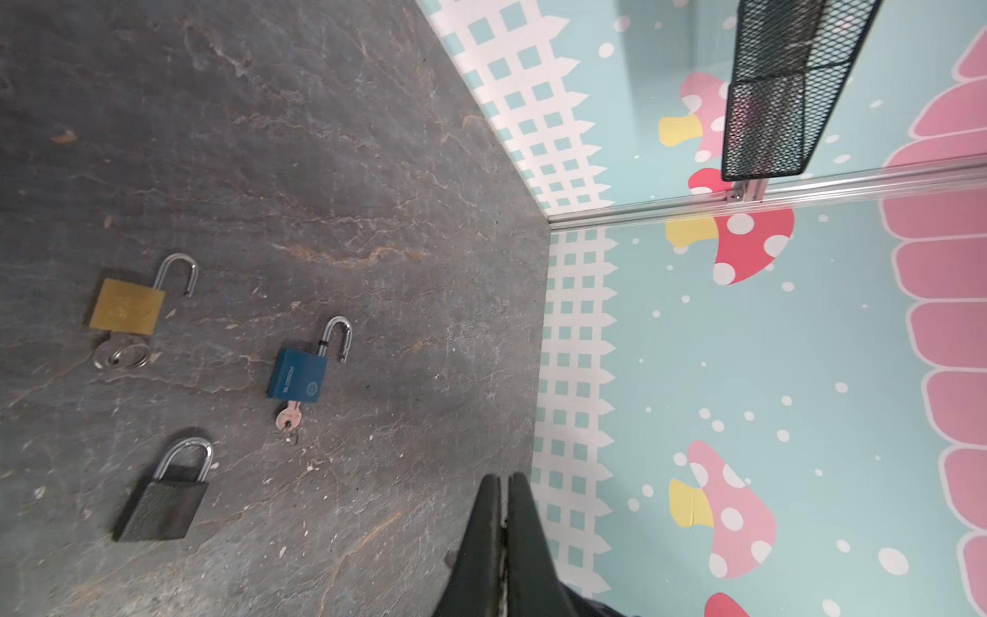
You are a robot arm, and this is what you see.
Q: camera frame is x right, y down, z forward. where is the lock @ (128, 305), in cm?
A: -20.0, 0.4, 18.5
